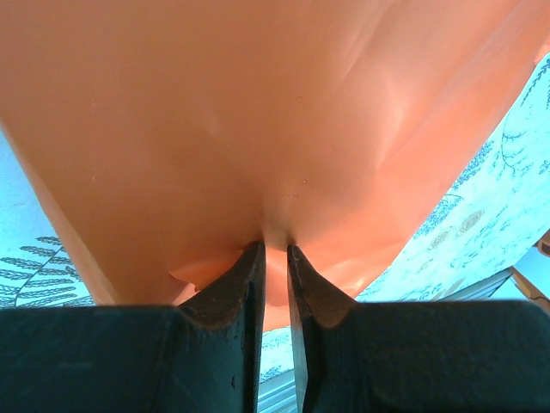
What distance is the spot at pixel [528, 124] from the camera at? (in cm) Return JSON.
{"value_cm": 22.6}
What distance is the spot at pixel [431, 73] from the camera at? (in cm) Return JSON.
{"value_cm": 13.5}
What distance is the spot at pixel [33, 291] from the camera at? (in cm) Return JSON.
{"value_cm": 10.3}
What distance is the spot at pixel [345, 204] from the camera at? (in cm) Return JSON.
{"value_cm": 15.9}
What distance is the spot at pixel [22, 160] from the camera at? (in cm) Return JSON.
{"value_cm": 7.9}
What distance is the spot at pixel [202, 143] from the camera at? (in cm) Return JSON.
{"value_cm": 10.0}
